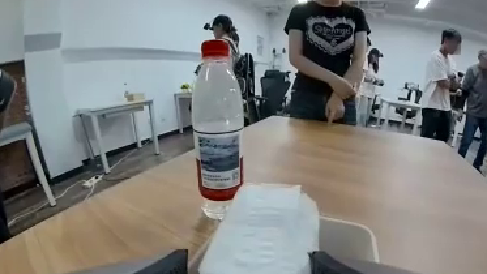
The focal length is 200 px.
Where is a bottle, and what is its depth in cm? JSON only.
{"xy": [217, 99], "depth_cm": 21.8}
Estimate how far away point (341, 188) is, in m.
0.34
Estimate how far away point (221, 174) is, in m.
0.24
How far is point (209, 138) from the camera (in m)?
0.23
